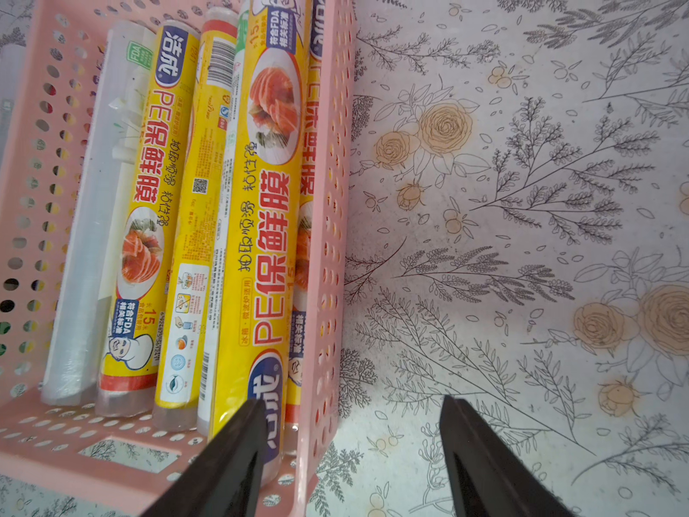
The pink basket near (331, 224) lies at roughly 17.3 centimeters from the camera.
Looking at the surface at (600, 263) and the surface at (532, 42), what sits nearer the lens is the surface at (600, 263).
The camera's distance to the surface at (636, 136) comes out to 18.5 centimeters.
